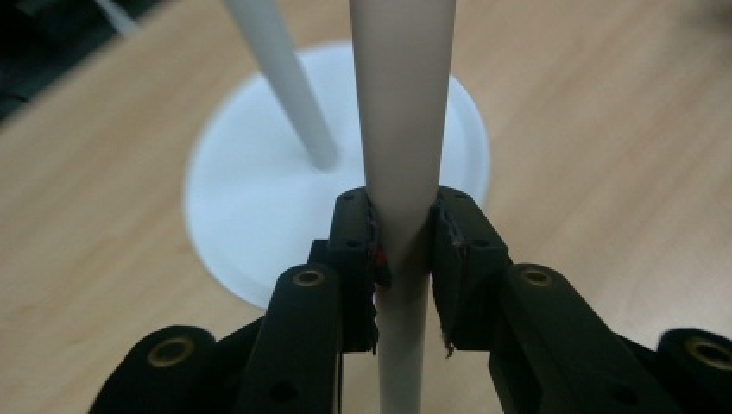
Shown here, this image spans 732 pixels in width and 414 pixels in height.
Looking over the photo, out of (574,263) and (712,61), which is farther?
(712,61)

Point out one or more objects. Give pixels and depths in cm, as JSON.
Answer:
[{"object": "pole", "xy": [285, 88], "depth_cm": 18.6}, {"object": "handle", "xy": [401, 104], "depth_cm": 7.5}]

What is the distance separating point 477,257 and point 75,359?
0.291 meters

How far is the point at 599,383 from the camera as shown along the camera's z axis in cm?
4.9

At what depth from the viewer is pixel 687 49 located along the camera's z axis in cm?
24.6

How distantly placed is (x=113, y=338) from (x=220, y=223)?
0.105 metres

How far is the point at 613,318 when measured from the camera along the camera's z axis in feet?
0.637

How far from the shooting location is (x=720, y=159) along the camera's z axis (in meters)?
0.215

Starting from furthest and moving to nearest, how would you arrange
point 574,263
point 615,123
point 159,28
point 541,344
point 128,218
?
point 159,28 → point 128,218 → point 615,123 → point 574,263 → point 541,344

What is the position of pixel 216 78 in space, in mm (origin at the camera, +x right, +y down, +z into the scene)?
(-129, -112, 323)

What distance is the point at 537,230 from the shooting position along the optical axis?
220mm

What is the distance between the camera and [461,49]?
0.284 meters

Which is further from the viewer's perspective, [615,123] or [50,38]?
[50,38]

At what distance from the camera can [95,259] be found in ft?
0.903

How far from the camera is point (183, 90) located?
32.5 cm

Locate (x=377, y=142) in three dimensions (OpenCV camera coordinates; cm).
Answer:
(0.2, -1.4, 8.2)

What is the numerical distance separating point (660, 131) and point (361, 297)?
0.801ft

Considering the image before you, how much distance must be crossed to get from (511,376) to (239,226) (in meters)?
0.211
